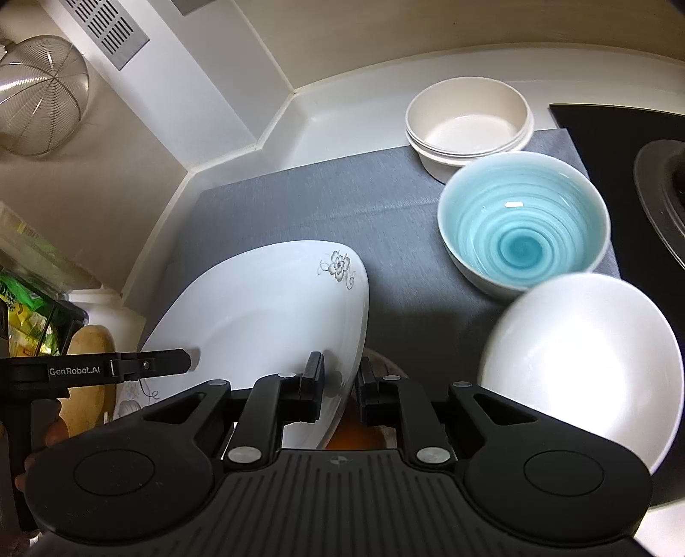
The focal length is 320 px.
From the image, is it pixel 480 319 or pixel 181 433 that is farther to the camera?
pixel 480 319

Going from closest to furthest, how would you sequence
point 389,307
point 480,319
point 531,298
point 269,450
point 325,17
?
point 269,450, point 531,298, point 480,319, point 389,307, point 325,17

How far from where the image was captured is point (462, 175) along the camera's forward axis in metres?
0.206

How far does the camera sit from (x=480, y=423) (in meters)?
0.066

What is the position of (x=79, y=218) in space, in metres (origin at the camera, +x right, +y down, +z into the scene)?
(-0.317, -0.088, 0.282)

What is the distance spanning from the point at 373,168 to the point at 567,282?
0.233 meters

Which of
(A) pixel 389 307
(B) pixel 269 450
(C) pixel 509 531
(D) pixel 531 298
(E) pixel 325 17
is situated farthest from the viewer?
(E) pixel 325 17

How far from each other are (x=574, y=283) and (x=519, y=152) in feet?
0.357

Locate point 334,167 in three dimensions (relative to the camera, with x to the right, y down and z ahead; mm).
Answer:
(-10, -141, 346)

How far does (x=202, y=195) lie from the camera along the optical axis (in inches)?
17.31

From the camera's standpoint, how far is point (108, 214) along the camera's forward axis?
320 millimetres

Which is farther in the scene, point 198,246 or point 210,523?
point 198,246

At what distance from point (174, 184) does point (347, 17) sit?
1.120ft

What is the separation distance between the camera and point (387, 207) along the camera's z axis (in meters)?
0.282

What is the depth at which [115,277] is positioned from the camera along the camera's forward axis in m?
0.336

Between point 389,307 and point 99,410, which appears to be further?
point 99,410

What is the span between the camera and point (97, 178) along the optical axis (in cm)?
29.9

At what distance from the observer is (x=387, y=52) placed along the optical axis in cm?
34.8

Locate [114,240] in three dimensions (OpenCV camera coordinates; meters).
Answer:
(-0.293, -0.066, 0.333)

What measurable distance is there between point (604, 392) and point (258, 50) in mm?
528

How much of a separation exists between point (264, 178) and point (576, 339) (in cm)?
38.8

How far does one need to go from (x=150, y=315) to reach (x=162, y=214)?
146 millimetres

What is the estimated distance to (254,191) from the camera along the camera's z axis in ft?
1.280
